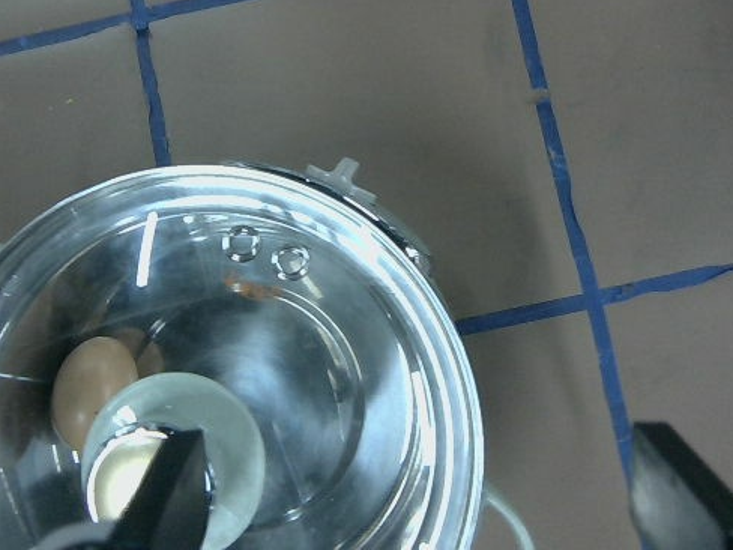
The distance separating the lid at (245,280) from the fingertips is 22.6 cm.
Counting only the direction the gripper points, the egg at (98,368) is ahead of the jaw tips by 19.4 cm.
Compared with the jaws, the egg at (98,368) is off to the left.
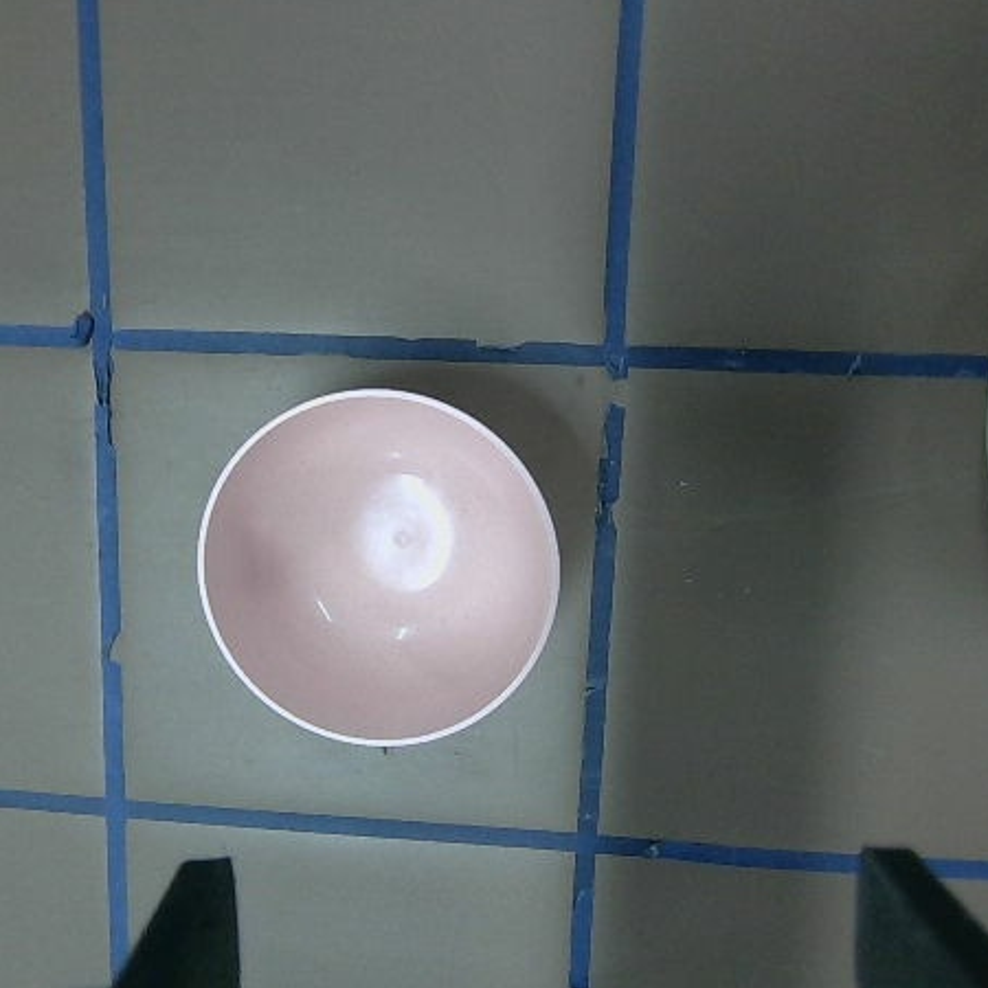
The distance separating the pink bowl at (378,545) from the fingertips is 32.1 cm.
